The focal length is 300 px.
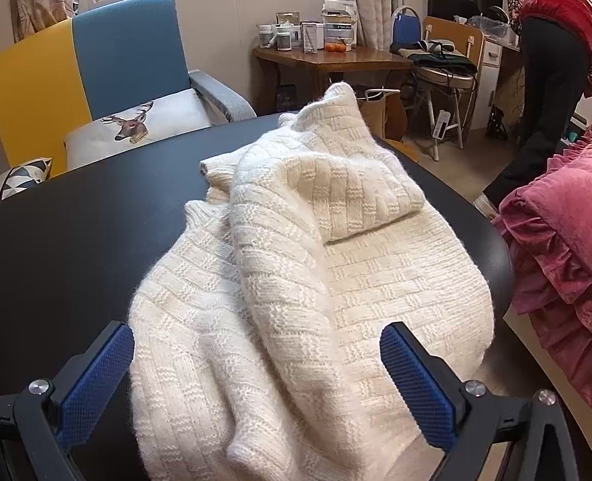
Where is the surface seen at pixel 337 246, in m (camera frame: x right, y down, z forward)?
(0.045, 0.006, 0.323)

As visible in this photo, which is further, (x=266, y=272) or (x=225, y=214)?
(x=225, y=214)

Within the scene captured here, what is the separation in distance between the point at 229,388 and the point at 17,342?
0.269 meters

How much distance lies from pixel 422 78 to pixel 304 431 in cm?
162.4

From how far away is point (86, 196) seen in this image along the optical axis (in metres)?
0.409

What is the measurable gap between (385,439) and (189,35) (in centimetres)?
148.3

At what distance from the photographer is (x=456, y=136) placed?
66.78 inches

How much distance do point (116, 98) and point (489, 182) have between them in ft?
6.047

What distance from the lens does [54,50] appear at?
63.7cm

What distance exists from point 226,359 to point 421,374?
14.8 centimetres

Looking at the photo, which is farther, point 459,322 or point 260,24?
point 260,24

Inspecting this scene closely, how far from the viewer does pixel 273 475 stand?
13.1 cm

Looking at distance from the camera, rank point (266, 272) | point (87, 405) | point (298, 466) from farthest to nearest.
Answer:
point (266, 272) → point (298, 466) → point (87, 405)

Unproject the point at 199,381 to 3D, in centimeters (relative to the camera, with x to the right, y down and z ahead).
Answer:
(-7.1, 10.9, 20.6)

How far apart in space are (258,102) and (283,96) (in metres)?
0.152

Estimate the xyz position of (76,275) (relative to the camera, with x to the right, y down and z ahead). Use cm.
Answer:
(-26.1, 4.4, 29.4)

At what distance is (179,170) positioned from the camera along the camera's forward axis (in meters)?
0.462

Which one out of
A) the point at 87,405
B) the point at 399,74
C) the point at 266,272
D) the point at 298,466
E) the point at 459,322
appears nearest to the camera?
the point at 87,405

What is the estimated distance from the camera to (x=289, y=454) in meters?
0.148

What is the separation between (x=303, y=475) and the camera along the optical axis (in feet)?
0.505

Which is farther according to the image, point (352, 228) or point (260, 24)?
point (260, 24)

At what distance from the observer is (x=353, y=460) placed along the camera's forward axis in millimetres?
154

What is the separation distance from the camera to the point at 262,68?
1.323m
